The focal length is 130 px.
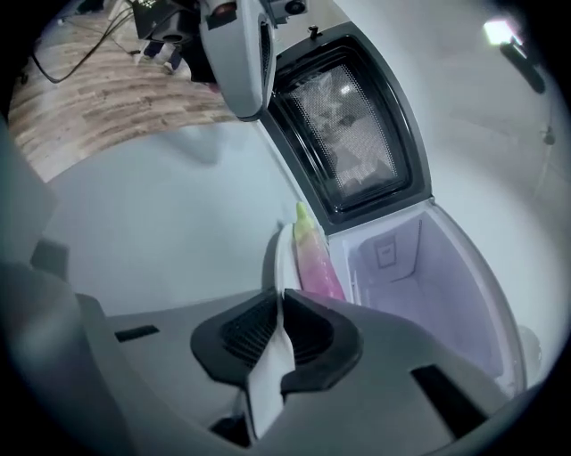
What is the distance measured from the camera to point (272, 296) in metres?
0.10

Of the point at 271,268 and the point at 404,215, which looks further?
the point at 404,215

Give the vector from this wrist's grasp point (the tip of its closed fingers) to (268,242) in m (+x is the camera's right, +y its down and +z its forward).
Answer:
(-0.010, -0.035, 0.037)

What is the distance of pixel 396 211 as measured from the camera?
0.22 meters

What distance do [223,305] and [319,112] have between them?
0.928 feet

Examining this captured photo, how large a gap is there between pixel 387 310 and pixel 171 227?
513mm

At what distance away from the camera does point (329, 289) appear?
130 millimetres

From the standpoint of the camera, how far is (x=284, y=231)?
0.15 metres

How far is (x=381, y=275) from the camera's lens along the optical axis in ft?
1.18

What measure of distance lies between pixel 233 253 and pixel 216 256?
0.01 meters

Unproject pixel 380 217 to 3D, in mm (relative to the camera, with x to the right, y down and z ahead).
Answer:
(190, -15, 234)

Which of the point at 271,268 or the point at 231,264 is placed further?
the point at 271,268

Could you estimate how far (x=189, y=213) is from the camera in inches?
3.15

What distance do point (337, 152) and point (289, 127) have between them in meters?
0.09

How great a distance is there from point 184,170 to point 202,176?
1.6cm

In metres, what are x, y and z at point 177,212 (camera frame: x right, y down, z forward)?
(-0.067, -0.008, 0.072)

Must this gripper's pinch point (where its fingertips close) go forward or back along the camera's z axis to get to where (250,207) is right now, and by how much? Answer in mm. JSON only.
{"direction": "forward", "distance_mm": 29}

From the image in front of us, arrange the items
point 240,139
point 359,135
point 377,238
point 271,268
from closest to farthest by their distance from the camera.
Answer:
point 271,268 < point 240,139 < point 359,135 < point 377,238

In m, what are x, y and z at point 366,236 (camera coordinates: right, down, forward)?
(0.170, 0.023, 0.254)

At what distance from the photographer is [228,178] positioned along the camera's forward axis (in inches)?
4.80

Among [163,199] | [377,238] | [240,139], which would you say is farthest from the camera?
[377,238]

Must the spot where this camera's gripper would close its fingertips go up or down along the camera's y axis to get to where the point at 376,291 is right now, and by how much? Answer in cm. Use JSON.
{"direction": "down", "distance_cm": 16.1}

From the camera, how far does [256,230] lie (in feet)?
0.43

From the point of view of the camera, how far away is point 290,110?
0.617ft

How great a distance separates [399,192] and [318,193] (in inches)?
5.97

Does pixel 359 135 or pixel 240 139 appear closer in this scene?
pixel 240 139

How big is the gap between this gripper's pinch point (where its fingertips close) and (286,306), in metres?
0.02
